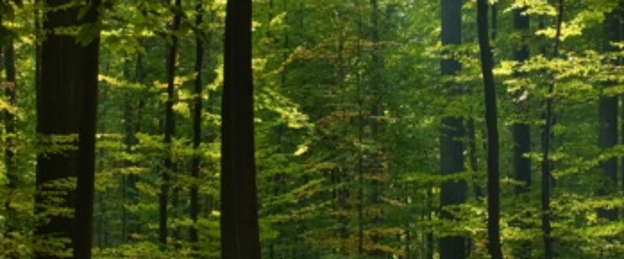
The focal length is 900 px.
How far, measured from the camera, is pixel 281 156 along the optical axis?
15.5 metres

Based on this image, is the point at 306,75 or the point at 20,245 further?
the point at 306,75

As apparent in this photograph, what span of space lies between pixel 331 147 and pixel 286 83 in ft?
10.6

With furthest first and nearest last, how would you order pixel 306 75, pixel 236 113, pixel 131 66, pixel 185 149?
pixel 131 66 > pixel 306 75 > pixel 185 149 > pixel 236 113

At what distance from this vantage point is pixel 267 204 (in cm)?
1679

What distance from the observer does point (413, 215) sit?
25.0m

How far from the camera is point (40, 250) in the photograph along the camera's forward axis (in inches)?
372

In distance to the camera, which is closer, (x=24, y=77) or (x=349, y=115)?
(x=349, y=115)

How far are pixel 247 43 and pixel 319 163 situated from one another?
7203 mm

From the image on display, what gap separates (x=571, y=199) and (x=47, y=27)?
931 cm

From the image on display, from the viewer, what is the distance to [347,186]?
1694cm

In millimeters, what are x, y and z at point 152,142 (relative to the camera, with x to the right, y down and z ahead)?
(-2223, 166, 13235)

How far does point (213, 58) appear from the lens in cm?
2477

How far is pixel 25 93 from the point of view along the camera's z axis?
19.1 metres

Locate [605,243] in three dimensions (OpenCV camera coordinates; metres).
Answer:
(4.78, 1.89, 14.42)

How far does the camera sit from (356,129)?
17834 millimetres

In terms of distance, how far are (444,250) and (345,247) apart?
9.65 feet

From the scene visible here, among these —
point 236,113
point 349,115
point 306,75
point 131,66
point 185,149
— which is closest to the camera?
point 236,113

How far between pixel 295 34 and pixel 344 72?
2.65 metres

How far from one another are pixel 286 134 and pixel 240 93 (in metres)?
13.4

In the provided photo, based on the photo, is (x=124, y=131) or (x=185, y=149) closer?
(x=185, y=149)

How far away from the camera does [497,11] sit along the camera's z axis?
22.7m

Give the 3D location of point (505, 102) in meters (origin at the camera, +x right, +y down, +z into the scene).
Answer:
(3.98, -0.54, 18.35)
